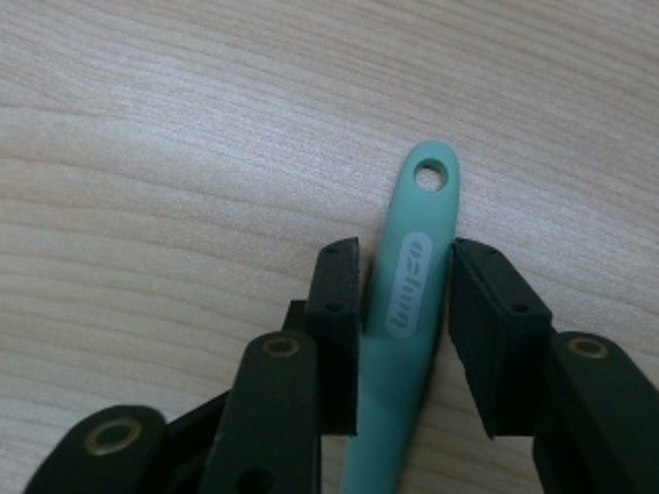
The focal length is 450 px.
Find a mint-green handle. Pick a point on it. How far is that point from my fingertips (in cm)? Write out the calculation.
Where the fingertips would meet: pixel (403, 272), depth ≈ 11.2 cm
Mint-green handle: pixel (396, 344), depth ≈ 9.5 cm
Forward = object depth - fingertip depth = 9.5 - 11.2 = -1.7 cm
Right of the fingertips ≈ -0.3 cm
Down from the fingertips ≈ 1.4 cm
Total distance = sqrt(forward^2 + right^2 + down^2) = sqrt((-1.7)^2 + (-0.3)^2 + 1.4^2) = 2.2 cm
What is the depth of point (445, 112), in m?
0.11
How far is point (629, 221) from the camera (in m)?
0.11
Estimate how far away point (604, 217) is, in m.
0.11
